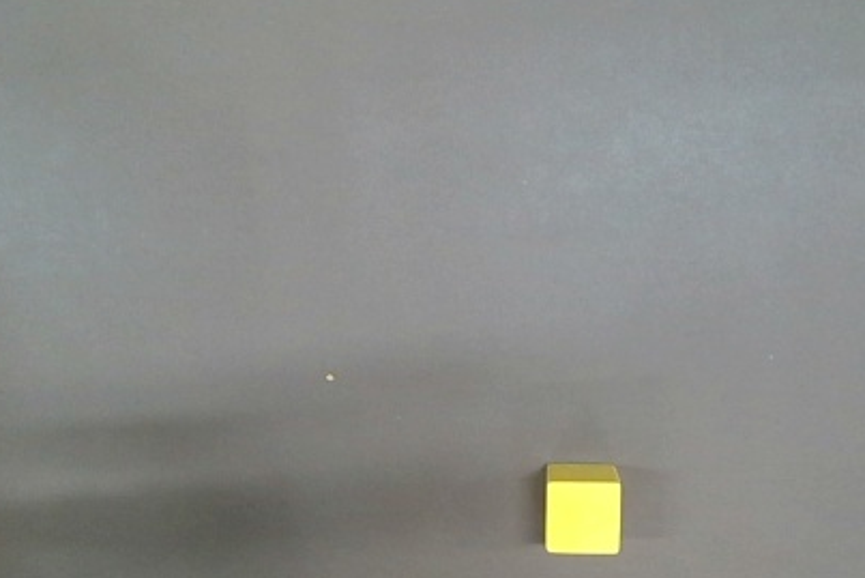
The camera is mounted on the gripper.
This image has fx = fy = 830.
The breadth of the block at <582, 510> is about 5.1 cm.
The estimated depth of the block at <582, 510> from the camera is 55.4 cm.
